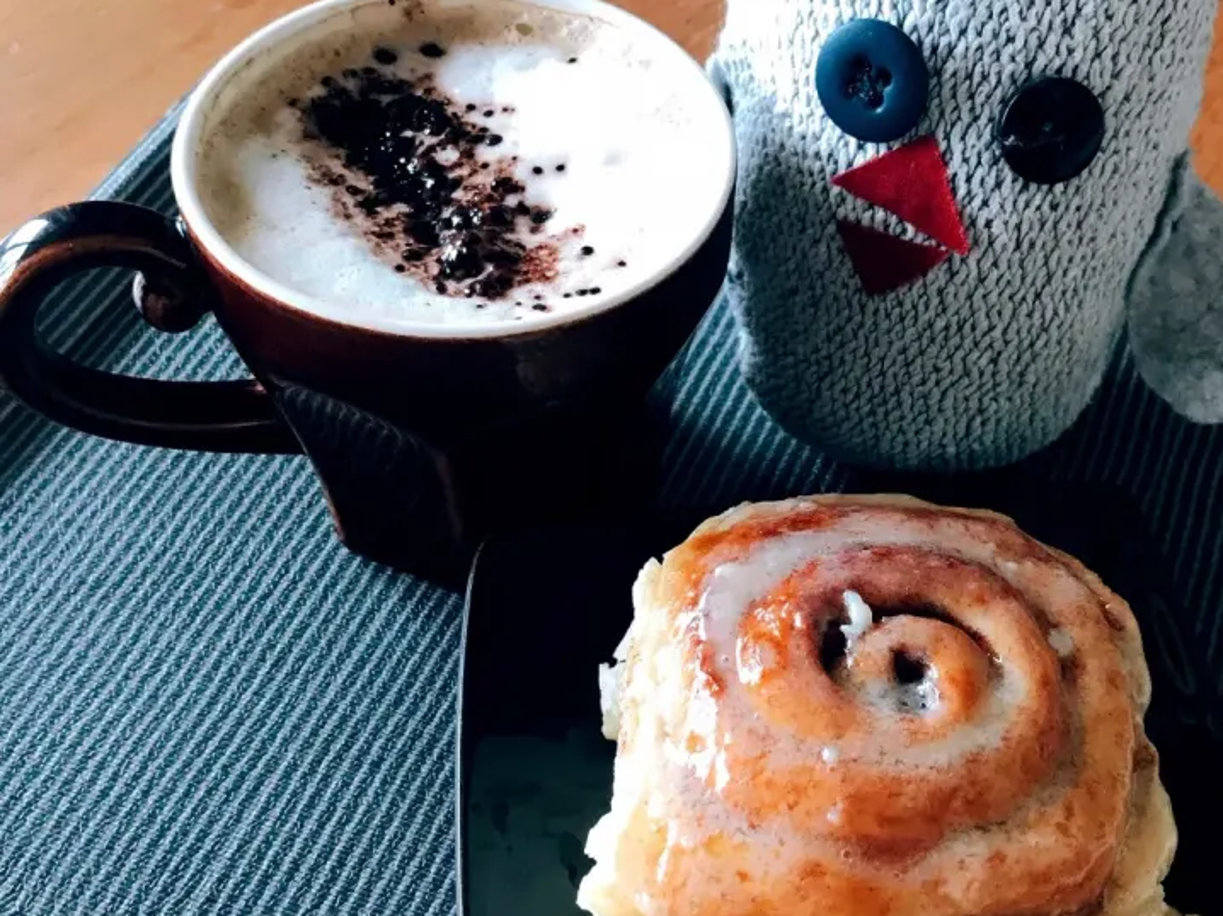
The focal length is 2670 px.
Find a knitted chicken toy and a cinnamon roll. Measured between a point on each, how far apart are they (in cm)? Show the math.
Knitted chicken toy: pixel (983, 104), depth ≈ 44.7 cm
Cinnamon roll: pixel (881, 792), depth ≈ 40.9 cm
Gap across the image ≈ 11.3 cm
Depth gap = 44.7 - 40.9 = 3.8 cm
Total distance = √(gap across the image² + depth gap²) = √(11.3² + 3.8²) = 11.9 cm
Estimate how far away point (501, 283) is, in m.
0.451
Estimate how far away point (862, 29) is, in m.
0.443
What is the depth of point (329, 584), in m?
0.497
